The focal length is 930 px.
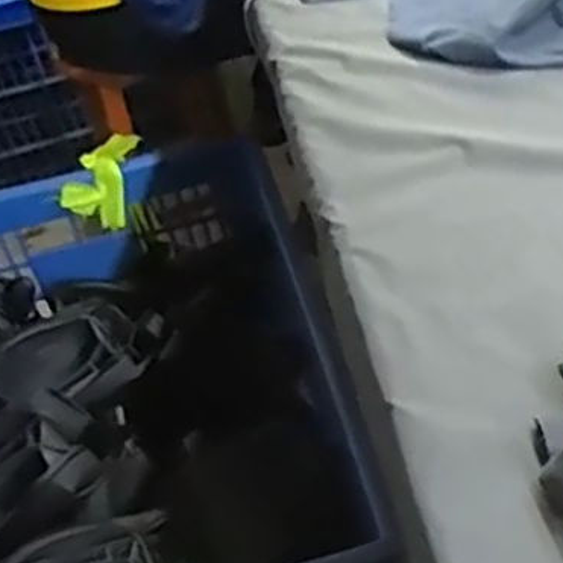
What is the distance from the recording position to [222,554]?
111.0 cm

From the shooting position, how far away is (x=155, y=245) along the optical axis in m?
1.696

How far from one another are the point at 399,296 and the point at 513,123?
245mm

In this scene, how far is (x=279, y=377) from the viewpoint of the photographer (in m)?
1.324

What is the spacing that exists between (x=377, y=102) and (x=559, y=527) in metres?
0.551

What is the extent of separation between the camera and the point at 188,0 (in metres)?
1.540

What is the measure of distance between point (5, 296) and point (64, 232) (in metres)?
0.153

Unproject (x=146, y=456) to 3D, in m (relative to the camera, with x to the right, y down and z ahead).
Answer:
(-0.184, 0.241, 1.286)

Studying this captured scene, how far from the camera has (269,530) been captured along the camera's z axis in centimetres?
111.6

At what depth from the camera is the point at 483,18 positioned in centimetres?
100.4

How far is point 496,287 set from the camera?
74.0 cm

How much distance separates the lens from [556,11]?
3.447ft

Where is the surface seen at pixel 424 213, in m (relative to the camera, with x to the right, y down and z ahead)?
(0.125, -0.059, 0.815)

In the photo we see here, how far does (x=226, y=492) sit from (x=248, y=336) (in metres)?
0.271

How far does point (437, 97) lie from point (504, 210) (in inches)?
8.36

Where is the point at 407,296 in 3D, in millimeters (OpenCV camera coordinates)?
(102, 13, 747)

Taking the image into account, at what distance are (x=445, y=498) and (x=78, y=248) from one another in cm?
124.6

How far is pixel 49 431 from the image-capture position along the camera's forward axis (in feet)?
3.566
